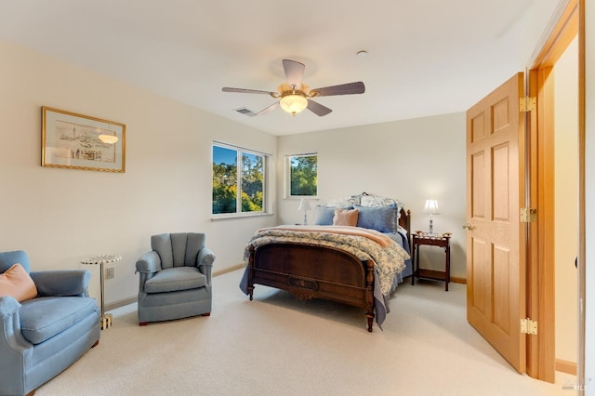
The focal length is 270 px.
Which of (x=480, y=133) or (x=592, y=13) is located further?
(x=480, y=133)

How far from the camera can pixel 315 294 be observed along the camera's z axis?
2955 mm

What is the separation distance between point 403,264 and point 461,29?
2399 mm

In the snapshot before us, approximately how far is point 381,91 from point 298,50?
4.61 feet

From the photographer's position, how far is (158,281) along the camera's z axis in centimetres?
267

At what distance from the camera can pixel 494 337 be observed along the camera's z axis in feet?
7.43

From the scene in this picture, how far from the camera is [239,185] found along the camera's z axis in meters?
5.09

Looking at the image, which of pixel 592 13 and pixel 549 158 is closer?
pixel 592 13

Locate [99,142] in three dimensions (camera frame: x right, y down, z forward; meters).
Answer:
(-2.19, -0.61, 3.01)

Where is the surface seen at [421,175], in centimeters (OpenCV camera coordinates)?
(203, -37, 446)

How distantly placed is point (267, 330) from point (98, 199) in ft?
7.60

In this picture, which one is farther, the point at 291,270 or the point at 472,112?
the point at 291,270

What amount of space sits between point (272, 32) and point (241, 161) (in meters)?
3.12

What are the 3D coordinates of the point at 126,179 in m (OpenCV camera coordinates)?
(-2.04, -0.22, 3.27)

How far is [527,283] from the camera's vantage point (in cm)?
193

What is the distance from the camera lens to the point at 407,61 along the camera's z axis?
2.63 metres

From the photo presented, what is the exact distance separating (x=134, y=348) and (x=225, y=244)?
7.92 ft

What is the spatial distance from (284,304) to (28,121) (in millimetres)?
3153

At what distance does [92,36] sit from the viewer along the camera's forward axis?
7.43 feet

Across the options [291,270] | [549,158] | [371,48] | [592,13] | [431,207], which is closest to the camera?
[592,13]

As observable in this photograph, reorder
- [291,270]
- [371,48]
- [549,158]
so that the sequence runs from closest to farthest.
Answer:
[549,158], [371,48], [291,270]

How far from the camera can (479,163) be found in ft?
8.34

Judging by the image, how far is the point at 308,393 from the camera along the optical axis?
1.75m
